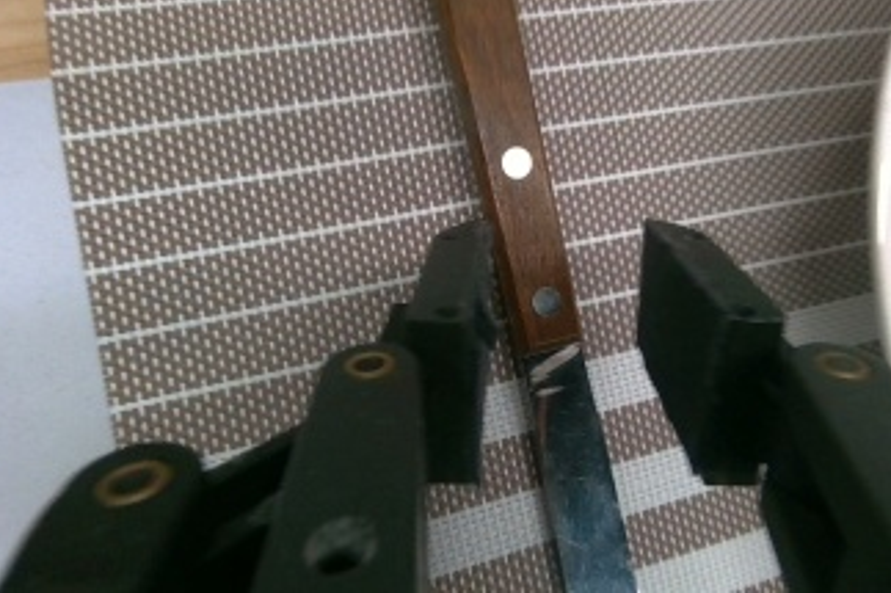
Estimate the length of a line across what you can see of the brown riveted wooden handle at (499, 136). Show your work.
Actual size: about 1.4 cm
Edge pixels: (470, 144), (540, 127)
Apparent size = sqrt((540 - 470)^2 + (144 - 127)^2) = 72 px
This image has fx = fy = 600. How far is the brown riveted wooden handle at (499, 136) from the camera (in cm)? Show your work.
Distance = focal length * actual size / apparent size = 600 * 1.4 / 72 = 11.7 cm
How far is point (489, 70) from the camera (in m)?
0.117
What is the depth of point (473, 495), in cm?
12.1
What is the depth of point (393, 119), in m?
0.124
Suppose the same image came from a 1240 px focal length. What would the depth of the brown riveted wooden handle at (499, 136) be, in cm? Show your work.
Distance = focal length * actual size / apparent size = 1240 * 1.4 / 72 = 24.1 cm
